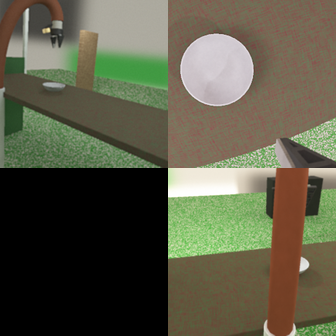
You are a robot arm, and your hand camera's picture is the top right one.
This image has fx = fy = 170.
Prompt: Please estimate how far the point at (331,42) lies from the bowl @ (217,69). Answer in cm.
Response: Estimated: 27.4 cm.

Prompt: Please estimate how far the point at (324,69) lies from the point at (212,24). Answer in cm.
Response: Estimated: 27.4 cm.

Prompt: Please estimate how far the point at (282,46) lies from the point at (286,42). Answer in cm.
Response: Estimated: 1.3 cm.

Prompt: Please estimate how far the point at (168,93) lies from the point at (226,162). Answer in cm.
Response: Estimated: 94.6 cm.

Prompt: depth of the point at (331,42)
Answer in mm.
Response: That's 370 mm.

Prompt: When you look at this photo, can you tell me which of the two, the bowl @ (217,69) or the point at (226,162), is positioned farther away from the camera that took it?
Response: Looks like the point at (226,162).

